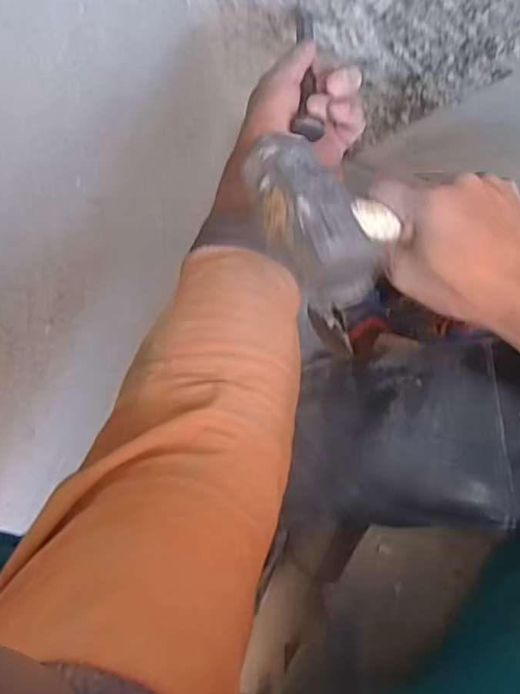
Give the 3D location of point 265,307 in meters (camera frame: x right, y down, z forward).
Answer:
(0.004, -0.023, 0.334)

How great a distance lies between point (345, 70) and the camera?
0.415 metres

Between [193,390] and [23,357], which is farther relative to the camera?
[23,357]

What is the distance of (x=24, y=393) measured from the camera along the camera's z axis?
571mm

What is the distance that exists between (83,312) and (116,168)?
173 millimetres

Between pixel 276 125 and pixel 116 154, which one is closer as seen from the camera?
pixel 276 125

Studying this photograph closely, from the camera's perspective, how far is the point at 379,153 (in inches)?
43.80

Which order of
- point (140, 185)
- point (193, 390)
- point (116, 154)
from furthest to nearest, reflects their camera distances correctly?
point (140, 185) → point (116, 154) → point (193, 390)

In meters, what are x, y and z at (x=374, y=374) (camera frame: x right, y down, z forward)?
(0.086, 0.019, 0.425)

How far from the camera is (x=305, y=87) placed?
0.437 m

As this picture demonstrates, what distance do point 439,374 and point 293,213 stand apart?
7.03 inches

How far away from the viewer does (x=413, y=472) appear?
41.3cm

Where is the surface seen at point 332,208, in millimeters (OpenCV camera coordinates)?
(37, -70, 282)

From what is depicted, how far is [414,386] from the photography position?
15.87 inches

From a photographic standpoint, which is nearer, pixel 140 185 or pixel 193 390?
pixel 193 390

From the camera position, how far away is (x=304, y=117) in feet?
1.333

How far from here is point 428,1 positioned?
0.401m

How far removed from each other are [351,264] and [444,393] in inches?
6.46

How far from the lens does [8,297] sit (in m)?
0.417

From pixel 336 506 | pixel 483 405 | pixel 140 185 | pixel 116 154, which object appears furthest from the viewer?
pixel 140 185

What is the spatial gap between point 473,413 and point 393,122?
517mm

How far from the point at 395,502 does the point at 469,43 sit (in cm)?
36.9

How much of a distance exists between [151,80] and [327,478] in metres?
0.377
